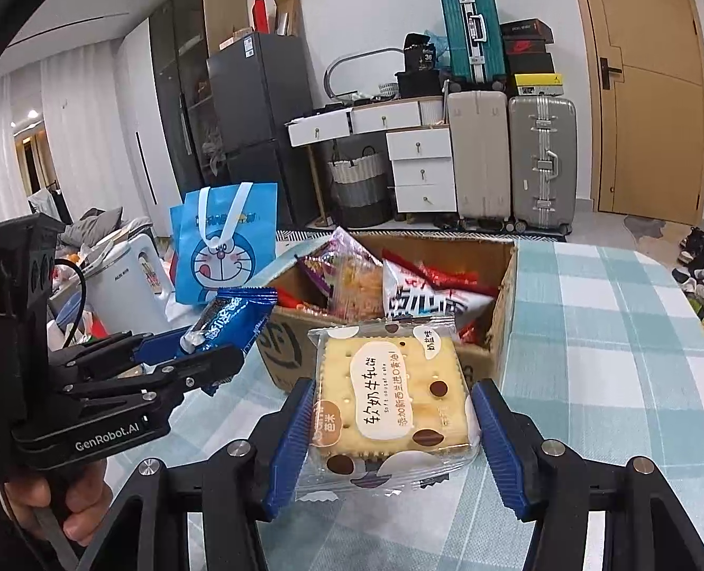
For this image, is the spot at (488, 61) less than 11 ft away from the camera?
Answer:
Yes
Which one is less deep in the scene, the cracker pack or the spot at (433, 186)? If it isn't there, say can't see it.
Answer:
cracker pack
From the camera, how far is the spot at (389, 410) (feet)?
Answer:
0.4
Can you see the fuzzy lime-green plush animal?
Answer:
No
